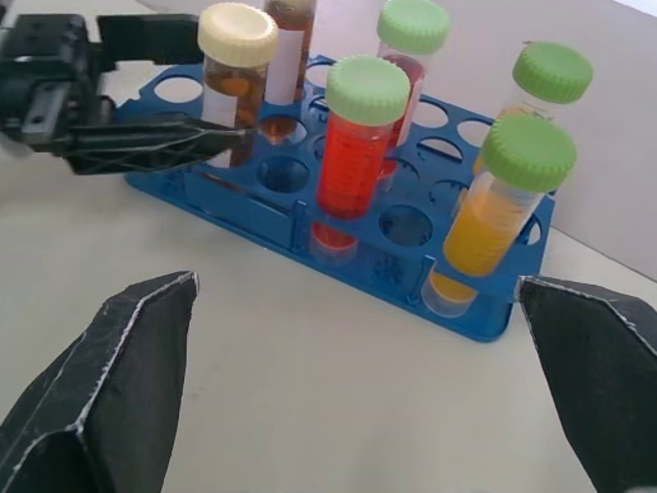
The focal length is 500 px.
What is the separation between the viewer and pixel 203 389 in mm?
239

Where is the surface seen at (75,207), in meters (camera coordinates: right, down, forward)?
(-0.148, -0.023, 0.289)

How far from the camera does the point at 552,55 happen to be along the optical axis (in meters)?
0.23

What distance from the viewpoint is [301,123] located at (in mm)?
301

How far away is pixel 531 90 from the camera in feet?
0.75

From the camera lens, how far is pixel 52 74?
0.711 feet

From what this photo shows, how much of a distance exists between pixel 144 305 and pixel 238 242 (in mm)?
220

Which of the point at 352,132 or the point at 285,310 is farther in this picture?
the point at 285,310

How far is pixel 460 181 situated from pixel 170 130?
0.523 feet

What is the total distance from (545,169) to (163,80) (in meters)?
0.23

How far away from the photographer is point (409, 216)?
0.27 meters

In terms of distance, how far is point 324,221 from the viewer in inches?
10.20

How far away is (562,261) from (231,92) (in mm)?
231

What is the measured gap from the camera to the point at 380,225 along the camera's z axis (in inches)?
10.50

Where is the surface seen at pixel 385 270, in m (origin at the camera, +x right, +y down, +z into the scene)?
(0.031, 0.013, 0.272)

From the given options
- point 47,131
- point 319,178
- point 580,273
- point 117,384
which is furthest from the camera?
point 580,273

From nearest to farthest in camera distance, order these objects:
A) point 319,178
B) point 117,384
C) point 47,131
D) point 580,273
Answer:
point 117,384
point 47,131
point 319,178
point 580,273

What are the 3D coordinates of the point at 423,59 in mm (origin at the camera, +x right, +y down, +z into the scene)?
(48, -95, 253)

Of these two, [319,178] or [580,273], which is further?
[580,273]

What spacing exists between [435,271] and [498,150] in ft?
0.25

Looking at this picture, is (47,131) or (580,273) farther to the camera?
(580,273)

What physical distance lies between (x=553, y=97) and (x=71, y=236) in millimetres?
259

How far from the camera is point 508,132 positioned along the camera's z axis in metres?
0.20
